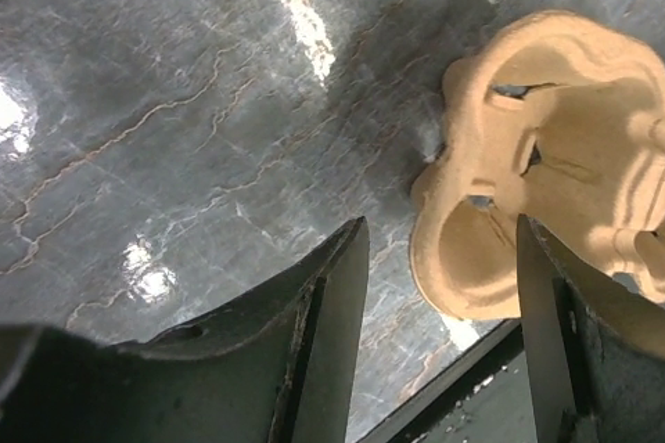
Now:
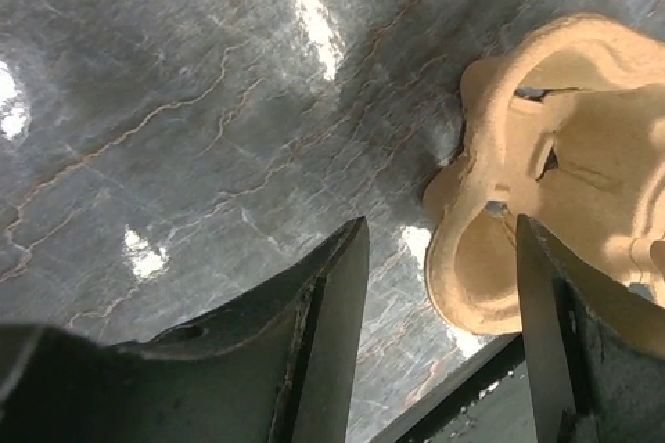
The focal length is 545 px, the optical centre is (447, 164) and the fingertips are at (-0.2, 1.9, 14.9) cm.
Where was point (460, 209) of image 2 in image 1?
[442, 198]
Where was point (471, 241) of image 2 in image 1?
[456, 232]
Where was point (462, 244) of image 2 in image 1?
[445, 233]
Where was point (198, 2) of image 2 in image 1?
[192, 7]
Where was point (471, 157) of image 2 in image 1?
[450, 147]
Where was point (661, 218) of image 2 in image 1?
[641, 207]
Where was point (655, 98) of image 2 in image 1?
[630, 92]
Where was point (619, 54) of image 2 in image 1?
[590, 48]
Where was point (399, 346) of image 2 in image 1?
[392, 339]
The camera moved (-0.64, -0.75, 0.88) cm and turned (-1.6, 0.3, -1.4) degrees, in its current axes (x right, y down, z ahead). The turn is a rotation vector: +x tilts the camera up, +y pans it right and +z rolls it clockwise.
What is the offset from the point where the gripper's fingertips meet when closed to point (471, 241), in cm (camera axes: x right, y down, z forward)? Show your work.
Same point in image 1: (456, 232)
Lens distortion: small
With the camera's turn undone = (456, 232) rotated by (1.6, -0.3, 1.4) degrees = (452, 217)
Disparity in y = 217 - 241 = -24 px
Pixels from centre = 217 - 164 = 53 px
Depth = (focal length * move down - pixels from centre * move ahead) / disparity = (545 * (-0.75) - 53 * 0.88) / (-24) = (-408.75 - 46.64) / (-24) = -455.39 / (-24) = 19.0 cm
Right of the camera = (x - centre x) * depth / focal length = (471 - 447) * 19.0 / 545 = 0.8 cm
Down from the camera = (y - centre y) * depth / focal length = (241 - 164) * 19.0 / 545 = 2.7 cm
From the fingertips = (right, down, depth) - fingertips = (0.8, 2.7, 19.0) - (-0.2, 1.9, 14.9) = (1.0, 0.8, 4.1) cm
Would closing now pinch that exact spot? no
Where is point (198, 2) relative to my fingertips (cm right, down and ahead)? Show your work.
Same point in image 1: (192, 7)
Lens distortion: small
With the camera's turn undone = (192, 7) rotated by (1.6, -0.3, 1.4) degrees = (190, -16)
Disparity in y = -16 - 2 = -18 px
Pixels from centre = -16 - 164 = -180 px
Depth = (focal length * move down - pixels from centre * move ahead) / disparity = (545 * (-0.75) - (-180) * 0.88) / (-18) = (-408.75 - (-158.4)) / (-18) = -250.35 / (-18) = 13.9 cm
Right of the camera = (x - centre x) * depth / focal length = (198 - 447) * 13.9 / 545 = -6.4 cm
Down from the camera = (y - centre y) * depth / focal length = (2 - 164) * 13.9 / 545 = -4.1 cm
From the fingertips = (right, down, depth) - fingertips = (-6.4, -4.1, 13.9) - (-0.2, 1.9, 14.9) = (-6.2, -6.0, -1.0) cm
Would closing now pinch that exact spot? no
